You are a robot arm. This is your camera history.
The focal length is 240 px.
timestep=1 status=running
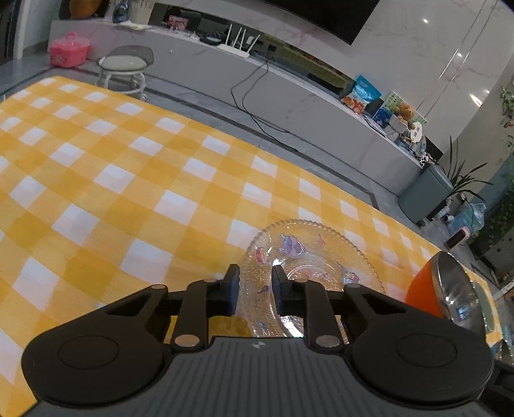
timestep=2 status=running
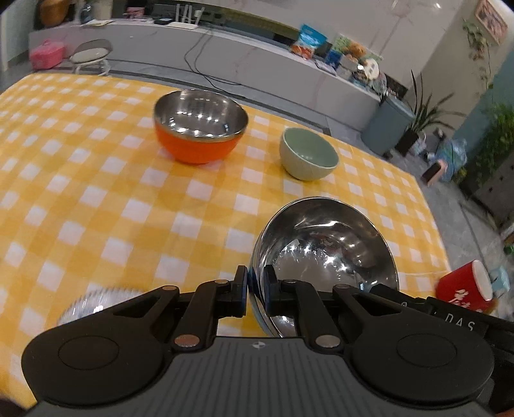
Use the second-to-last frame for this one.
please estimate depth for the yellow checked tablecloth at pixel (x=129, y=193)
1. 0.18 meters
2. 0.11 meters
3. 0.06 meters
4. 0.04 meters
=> 1
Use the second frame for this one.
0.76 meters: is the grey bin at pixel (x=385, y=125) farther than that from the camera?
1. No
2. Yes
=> 2
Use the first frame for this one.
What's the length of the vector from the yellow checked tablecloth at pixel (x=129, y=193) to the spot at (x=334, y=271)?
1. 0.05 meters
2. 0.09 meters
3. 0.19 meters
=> 3
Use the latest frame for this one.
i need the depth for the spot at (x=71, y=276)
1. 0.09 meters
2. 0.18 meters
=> 2
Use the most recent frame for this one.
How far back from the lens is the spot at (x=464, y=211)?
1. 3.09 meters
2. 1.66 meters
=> 2
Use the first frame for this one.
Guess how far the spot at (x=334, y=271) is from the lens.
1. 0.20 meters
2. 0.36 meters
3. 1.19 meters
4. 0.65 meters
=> 1
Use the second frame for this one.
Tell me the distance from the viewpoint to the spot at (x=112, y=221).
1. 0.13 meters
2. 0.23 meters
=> 2
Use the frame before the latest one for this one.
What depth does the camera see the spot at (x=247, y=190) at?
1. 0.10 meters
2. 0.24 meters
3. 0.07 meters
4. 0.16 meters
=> 2
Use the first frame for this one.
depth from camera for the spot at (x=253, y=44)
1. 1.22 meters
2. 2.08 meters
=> 1
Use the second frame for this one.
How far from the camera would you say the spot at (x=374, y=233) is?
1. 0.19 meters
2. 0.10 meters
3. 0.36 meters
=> 1
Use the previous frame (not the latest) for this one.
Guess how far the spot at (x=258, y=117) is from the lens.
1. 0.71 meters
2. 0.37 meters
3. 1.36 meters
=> 3
